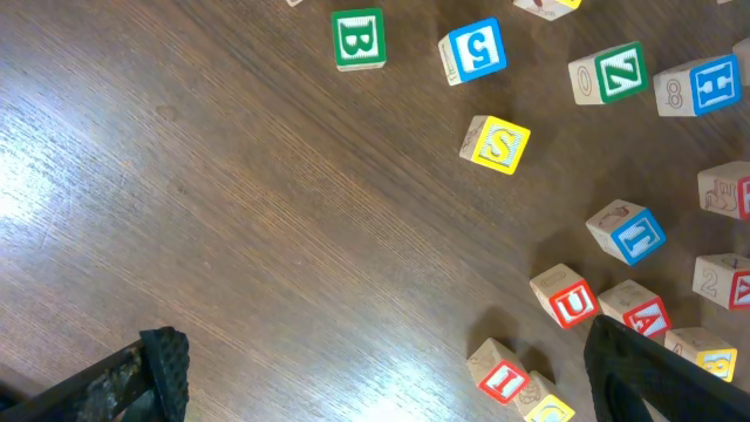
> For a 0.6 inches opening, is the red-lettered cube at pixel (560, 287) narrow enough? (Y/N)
N
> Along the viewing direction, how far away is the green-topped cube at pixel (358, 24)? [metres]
Roughly 0.220 metres.
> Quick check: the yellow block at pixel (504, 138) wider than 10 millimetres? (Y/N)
Y
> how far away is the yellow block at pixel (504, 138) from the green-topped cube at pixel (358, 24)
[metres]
About 0.113 metres, straight-line.
